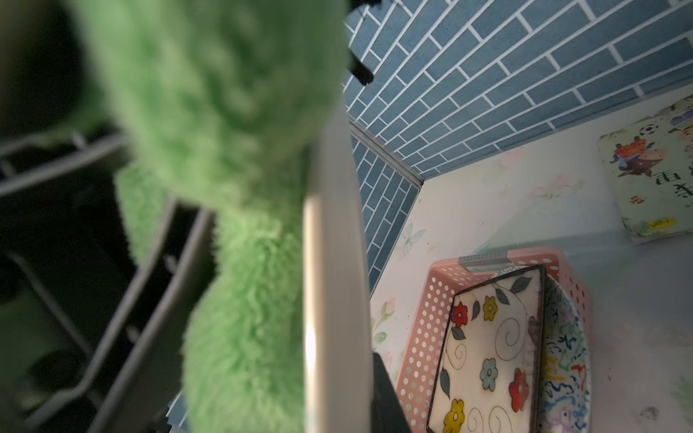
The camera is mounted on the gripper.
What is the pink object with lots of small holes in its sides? A plastic basket
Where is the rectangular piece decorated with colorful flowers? It is in the pink basket.
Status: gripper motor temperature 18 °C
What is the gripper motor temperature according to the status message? 18 °C
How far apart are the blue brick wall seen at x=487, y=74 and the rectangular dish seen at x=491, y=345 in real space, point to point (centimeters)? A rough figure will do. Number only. 46
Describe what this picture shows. A tilted close-up view shows fuzzy green material and a pale edge in front of a floral surface holding a pink basket of dishes and an illustrated booklet, with a blue brick-patterned wall behind.
